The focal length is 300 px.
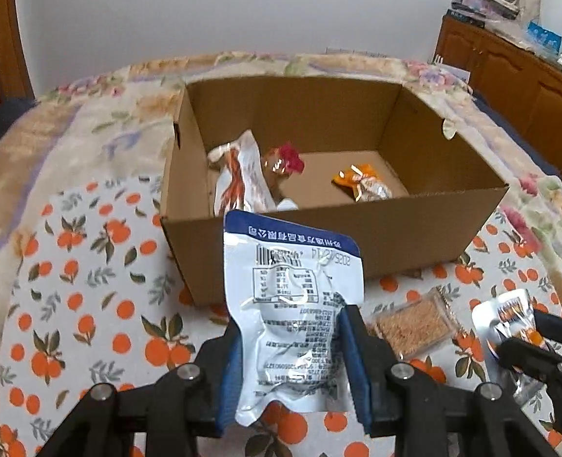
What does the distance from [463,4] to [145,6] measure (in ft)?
6.033

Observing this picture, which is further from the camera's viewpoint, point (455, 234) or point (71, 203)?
point (71, 203)

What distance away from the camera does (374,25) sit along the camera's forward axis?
4.721 feet

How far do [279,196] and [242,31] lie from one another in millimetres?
1469

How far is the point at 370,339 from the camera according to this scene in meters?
0.093

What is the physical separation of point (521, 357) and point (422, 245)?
158mm

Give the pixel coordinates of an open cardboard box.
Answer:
(341, 227)

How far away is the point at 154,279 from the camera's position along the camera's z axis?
0.288 metres

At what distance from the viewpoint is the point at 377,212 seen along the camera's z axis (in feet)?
0.682

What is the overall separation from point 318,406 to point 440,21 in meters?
2.182

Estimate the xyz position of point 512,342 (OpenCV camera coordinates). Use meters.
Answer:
(0.140, 0.068, 0.132)

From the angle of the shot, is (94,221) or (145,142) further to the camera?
(145,142)

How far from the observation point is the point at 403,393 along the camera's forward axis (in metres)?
0.067

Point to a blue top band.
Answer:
(291,232)

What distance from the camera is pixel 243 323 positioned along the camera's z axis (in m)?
0.108

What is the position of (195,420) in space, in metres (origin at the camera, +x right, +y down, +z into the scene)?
(-0.022, 0.048, 0.063)

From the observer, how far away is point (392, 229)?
232 millimetres

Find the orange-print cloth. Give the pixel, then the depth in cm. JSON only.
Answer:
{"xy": [72, 305], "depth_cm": 25.6}

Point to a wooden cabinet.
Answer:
[560, 109]

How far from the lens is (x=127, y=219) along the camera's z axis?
13.42 inches
